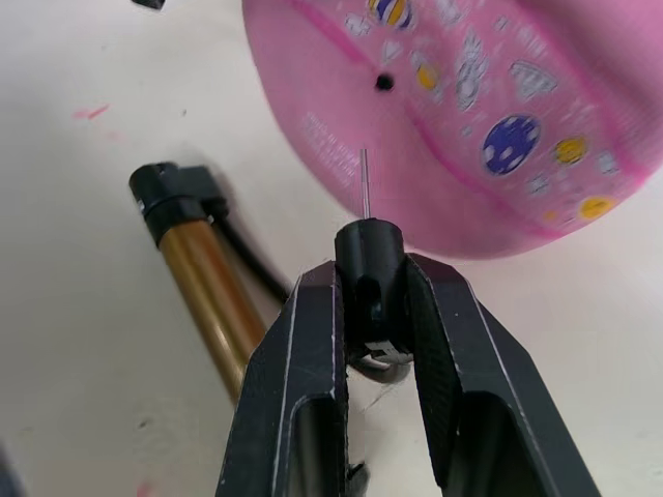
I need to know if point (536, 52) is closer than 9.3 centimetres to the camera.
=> No.
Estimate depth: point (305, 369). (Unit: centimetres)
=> About 6.4 centimetres.
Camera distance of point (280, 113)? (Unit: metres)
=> Around 0.187 metres.
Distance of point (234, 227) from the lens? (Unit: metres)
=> Estimated at 0.240 metres.
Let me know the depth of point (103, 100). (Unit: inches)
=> It's about 10.7 inches away.
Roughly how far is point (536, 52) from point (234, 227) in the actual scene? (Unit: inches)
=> 6.8 inches or so.
